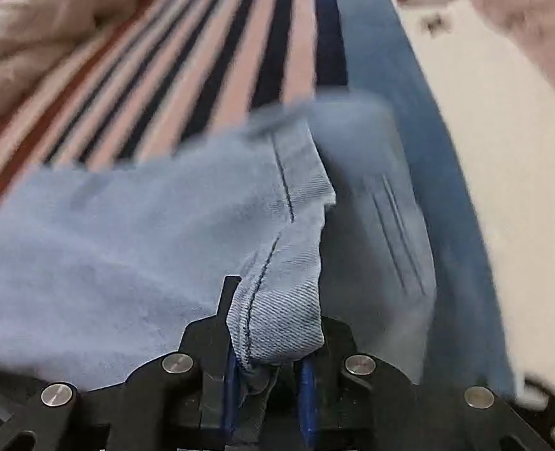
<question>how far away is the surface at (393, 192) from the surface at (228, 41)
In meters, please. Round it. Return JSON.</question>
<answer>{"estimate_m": 0.40}</answer>
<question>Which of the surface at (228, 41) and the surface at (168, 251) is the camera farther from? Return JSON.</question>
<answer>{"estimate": "surface at (228, 41)"}</answer>
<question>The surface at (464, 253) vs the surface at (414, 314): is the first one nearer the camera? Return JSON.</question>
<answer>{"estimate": false}</answer>
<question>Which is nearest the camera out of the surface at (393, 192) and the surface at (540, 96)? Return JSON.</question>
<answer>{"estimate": "surface at (393, 192)"}</answer>
